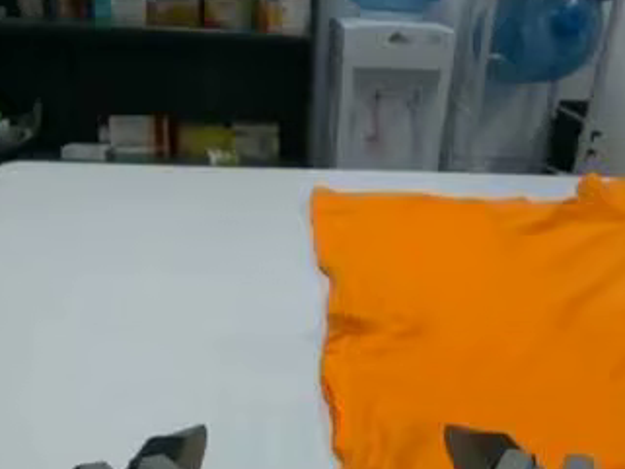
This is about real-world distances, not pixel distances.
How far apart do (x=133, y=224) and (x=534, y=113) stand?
6.104 feet

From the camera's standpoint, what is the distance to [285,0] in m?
1.758

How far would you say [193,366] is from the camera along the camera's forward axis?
0.410 meters

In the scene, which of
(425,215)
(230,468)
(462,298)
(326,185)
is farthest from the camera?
(326,185)

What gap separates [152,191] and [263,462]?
438 millimetres

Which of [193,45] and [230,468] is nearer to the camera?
[230,468]

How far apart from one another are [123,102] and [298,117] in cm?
55.6

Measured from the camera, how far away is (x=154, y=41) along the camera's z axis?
6.548 feet

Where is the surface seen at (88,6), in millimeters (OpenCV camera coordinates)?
(-647, -652, 1887)

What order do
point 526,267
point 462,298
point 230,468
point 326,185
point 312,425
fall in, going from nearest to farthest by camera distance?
point 230,468, point 312,425, point 462,298, point 526,267, point 326,185

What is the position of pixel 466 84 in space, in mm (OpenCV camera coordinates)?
(499, -482, 2131)

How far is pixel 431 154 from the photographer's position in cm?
184.5

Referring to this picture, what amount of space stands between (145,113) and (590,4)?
51.55 inches

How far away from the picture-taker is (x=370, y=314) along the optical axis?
1.557ft

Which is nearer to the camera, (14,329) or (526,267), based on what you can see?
(14,329)

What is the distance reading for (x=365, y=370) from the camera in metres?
0.410

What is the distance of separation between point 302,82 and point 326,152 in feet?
0.963

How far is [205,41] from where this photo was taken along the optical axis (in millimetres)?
2008

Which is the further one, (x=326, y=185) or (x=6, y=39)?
(x=6, y=39)

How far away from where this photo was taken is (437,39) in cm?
170.4

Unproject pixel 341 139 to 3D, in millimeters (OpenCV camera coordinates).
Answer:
(79, -259, 1794)

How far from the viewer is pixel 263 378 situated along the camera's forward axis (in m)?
0.403

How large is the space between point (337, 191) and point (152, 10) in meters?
1.377
